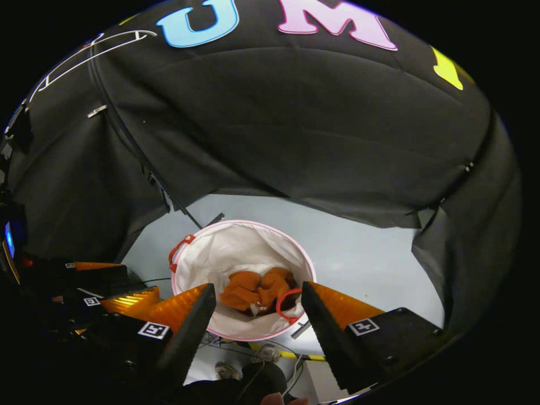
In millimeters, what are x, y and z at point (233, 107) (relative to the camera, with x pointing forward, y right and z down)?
(544, -122, -383)

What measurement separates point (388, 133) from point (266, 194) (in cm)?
81.1

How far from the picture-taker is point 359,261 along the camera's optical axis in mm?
954

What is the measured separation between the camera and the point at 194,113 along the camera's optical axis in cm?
58.5

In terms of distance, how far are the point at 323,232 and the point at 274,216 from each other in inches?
12.97

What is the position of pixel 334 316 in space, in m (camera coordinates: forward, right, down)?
(0.084, 0.041, 0.078)

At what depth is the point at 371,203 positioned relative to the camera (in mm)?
873

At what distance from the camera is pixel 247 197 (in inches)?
48.24

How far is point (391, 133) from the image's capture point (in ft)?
1.614

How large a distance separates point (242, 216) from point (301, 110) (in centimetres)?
84.1

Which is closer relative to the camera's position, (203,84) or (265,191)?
(203,84)

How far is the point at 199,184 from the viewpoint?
3.377 feet

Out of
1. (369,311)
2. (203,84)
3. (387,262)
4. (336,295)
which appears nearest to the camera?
(369,311)

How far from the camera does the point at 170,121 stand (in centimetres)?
63.4

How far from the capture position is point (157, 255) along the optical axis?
1.073 m

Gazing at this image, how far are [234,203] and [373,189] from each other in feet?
2.856

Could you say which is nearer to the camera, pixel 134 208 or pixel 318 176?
pixel 318 176

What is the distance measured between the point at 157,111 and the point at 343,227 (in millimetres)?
1242

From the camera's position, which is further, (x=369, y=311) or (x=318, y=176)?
(x=318, y=176)

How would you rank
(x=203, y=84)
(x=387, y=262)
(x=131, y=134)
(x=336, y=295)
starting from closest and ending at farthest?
(x=336, y=295) → (x=203, y=84) → (x=131, y=134) → (x=387, y=262)

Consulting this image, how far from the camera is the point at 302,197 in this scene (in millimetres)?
958

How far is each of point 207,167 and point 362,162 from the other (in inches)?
30.54

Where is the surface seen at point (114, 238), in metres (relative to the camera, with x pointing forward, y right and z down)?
(0.930, -1.135, 0.293)
